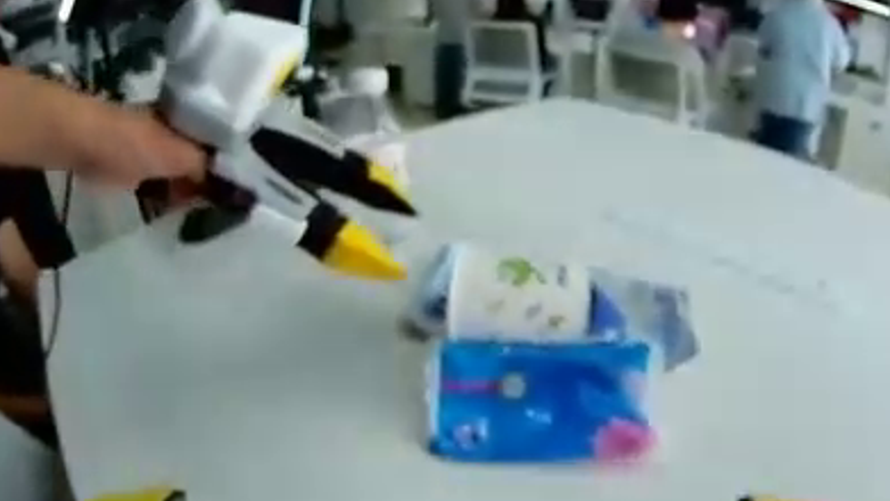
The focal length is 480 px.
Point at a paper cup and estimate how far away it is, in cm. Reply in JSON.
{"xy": [508, 297], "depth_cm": 27.6}
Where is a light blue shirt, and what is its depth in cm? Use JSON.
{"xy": [802, 39], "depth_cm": 172.0}
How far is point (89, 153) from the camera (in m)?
0.219
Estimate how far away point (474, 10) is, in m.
3.080
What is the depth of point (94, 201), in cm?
143.4
